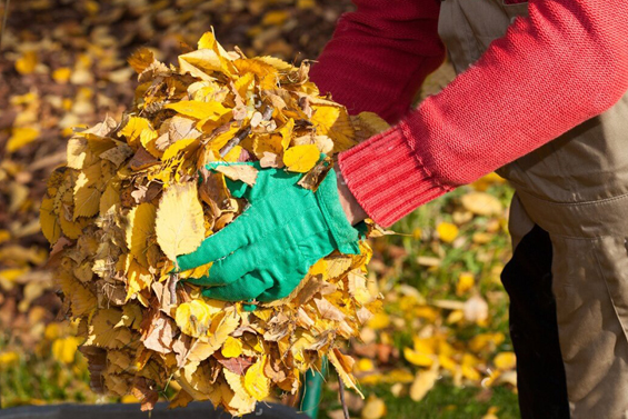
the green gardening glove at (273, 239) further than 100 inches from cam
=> no
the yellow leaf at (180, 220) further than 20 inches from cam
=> yes
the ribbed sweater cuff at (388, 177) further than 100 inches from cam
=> no
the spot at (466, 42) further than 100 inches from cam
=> no
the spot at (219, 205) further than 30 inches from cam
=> yes
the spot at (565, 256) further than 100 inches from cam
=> no
